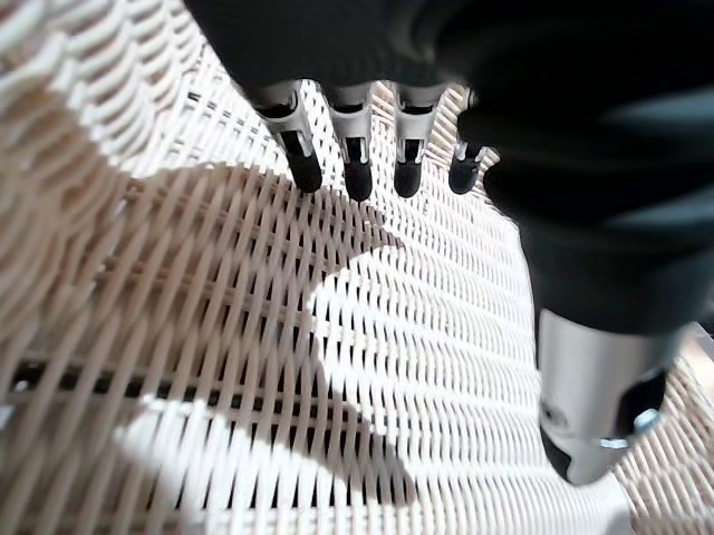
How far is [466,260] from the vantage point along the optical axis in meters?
0.231

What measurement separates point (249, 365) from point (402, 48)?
93 mm

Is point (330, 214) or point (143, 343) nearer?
point (143, 343)

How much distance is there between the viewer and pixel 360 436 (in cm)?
12.3

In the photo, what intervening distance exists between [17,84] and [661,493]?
32.5cm

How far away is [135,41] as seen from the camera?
0.105 m

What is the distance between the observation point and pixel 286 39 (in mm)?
65

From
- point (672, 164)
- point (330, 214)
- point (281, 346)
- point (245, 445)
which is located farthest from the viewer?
point (330, 214)

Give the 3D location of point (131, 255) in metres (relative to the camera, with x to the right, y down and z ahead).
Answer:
(-0.068, -0.009, 0.102)

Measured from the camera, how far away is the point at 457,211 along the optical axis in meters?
0.256

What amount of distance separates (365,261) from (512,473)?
0.398 ft

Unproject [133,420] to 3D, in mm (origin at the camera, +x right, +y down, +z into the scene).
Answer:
(-57, 33, 86)

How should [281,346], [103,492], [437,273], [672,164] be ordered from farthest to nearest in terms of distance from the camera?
[437,273], [281,346], [103,492], [672,164]

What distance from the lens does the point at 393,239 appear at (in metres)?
0.189

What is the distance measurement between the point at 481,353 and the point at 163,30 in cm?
19.7

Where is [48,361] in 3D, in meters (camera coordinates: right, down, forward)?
(-0.073, 0.017, 0.081)

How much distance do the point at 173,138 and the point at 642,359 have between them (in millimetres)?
152

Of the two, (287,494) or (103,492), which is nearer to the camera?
(103,492)

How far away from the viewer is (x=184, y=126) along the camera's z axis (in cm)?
13.4

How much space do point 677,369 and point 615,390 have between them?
0.783ft

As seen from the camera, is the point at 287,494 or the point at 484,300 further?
the point at 484,300

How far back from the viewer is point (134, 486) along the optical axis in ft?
0.265

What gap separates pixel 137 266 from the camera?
0.334 ft
